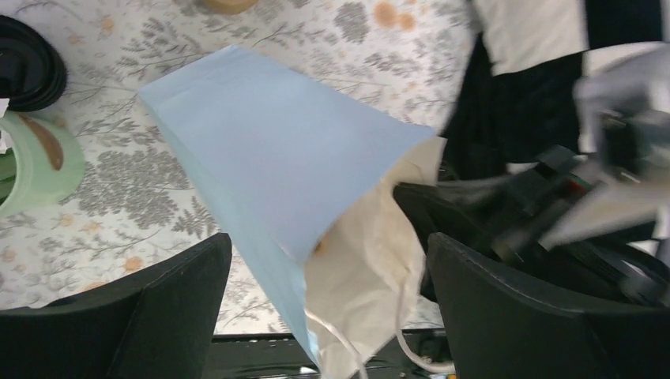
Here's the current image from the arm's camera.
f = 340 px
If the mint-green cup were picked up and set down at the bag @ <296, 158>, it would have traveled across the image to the right.
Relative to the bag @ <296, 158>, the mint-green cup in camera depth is farther.
